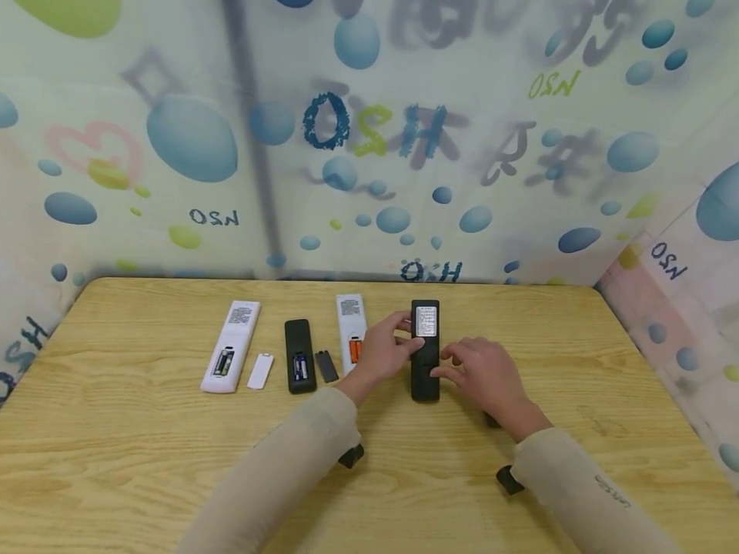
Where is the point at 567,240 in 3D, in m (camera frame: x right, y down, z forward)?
(0.342, -0.069, 0.635)

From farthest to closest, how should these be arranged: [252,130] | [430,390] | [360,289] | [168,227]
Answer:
[360,289], [168,227], [430,390], [252,130]

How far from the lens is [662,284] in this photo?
0.61 meters

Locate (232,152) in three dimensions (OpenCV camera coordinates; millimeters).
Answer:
(-189, -192, 503)

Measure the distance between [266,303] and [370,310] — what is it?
0.19m

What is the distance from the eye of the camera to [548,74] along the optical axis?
473 mm

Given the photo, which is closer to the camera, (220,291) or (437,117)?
(437,117)

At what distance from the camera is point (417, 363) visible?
1.797ft

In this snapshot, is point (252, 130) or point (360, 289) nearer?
point (252, 130)

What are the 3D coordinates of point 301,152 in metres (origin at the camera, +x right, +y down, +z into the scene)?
(-0.098, -0.202, 0.530)

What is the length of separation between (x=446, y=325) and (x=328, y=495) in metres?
0.35

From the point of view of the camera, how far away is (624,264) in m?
0.71

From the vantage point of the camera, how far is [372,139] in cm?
52.0

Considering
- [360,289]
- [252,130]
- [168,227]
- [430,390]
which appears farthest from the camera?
[360,289]

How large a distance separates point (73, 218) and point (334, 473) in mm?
589

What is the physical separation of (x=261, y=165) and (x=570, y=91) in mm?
439

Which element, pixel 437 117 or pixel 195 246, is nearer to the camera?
pixel 437 117

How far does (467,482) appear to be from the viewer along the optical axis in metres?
0.47

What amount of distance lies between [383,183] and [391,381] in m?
0.35

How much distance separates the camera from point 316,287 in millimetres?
697

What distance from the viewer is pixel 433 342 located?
555 mm

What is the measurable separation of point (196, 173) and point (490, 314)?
56.4cm

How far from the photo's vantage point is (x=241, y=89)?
441 mm
